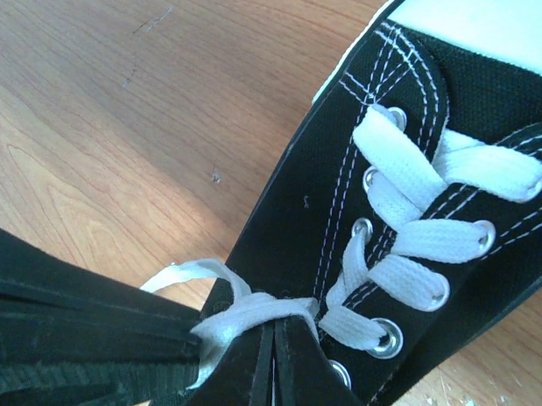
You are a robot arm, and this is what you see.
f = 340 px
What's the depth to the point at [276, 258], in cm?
Approx. 11.7 cm.

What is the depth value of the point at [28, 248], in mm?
Approx. 66 mm.

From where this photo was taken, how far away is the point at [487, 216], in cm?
Approx. 7.5 cm.

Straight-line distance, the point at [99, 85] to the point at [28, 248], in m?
Approx. 0.178 m.

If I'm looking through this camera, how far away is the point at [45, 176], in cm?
Approx. 23.0 cm.

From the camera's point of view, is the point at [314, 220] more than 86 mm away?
Yes.

